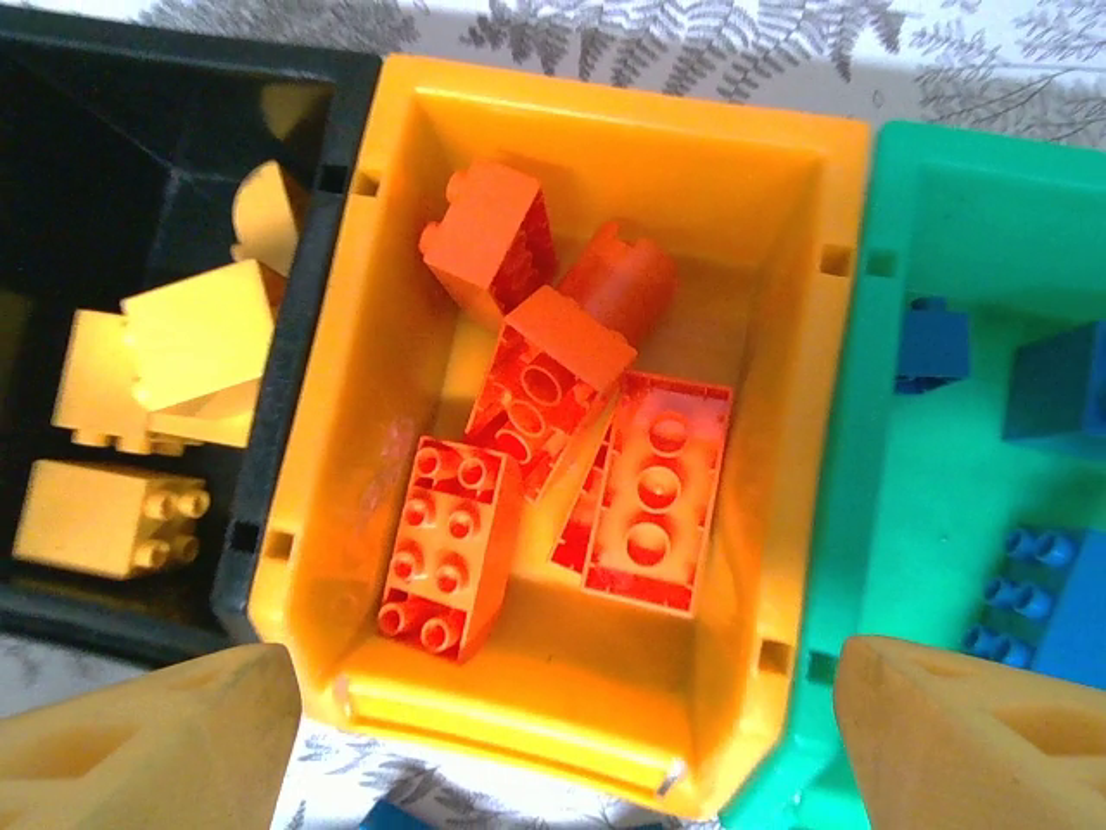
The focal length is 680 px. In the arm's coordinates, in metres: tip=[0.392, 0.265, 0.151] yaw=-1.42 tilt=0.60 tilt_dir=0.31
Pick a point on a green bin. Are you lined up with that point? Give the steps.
Green bin: at (864, 486)
Spot straight below the gripper: (600, 596)
Gap right in the picture: about 0.060 m
Gap up in the picture: about 0.026 m
Picture right, in the arm's axes = (cos(yaw), sin(yaw)) = (cos(-1.42), sin(-1.42)) = (0.150, -0.989)
Picture up, in the arm's axes = (-sin(yaw), cos(yaw)) = (0.989, 0.150)
Move = gap right * picture right + gap up * picture up = 0.060 * (0.150, -0.989) + 0.026 * (0.989, 0.150) = (0.035, -0.055) m
Goal = tip + move = (0.392, 0.265) + (0.035, -0.055) = (0.427, 0.210) m
Length of the move = sqrt(0.035^2 + (-0.055)^2) = 0.065 m
Lined up (within 0.02 m)? 0.065 >= 0.02, so no
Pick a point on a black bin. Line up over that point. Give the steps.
Black bin: at (69, 208)
Spot straight below the gripper: (600, 596)
Gap right in the picture: about -0.166 m
Gap up in the picture: about 0.122 m
Picture right, in the arm's axes = (cos(yaw), sin(yaw)) = (cos(-1.42), sin(-1.42)) = (0.150, -0.989)
Picture up, in the arm's axes = (-sin(yaw), cos(yaw)) = (0.989, 0.150)
Move = gap right * picture right + gap up * picture up = -0.166 * (0.150, -0.989) + 0.122 * (0.989, 0.150) = (0.096, 0.182) m
Goal = tip + move = (0.392, 0.265) + (0.096, 0.182) = (0.488, 0.447) m
Length of the move = sqrt(0.096^2 + 0.182^2) = 0.206 m
Lined up already (within 0.02 m)? 0.206 >= 0.02, so no
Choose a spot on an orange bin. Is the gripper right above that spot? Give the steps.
Orange bin: at (330, 434)
Spot straight below the gripper: (600, 596)
Gap right in the picture: about -0.060 m
Gap up in the picture: about 0.042 m
Picture right, in the arm's axes = (cos(yaw), sin(yaw)) = (cos(-1.42), sin(-1.42)) = (0.150, -0.989)
Picture up, in the arm's axes = (-sin(yaw), cos(yaw)) = (0.989, 0.150)
Move = gap right * picture right + gap up * picture up = -0.060 * (0.150, -0.989) + 0.042 * (0.989, 0.150) = (0.033, 0.066) m
Goal = tip + move = (0.392, 0.265) + (0.033, 0.066) = (0.425, 0.331) m
Length of the move = sqrt(0.033^2 + 0.066^2) = 0.074 m
Lined up (within 0.02 m)? 0.074 >= 0.02, so no
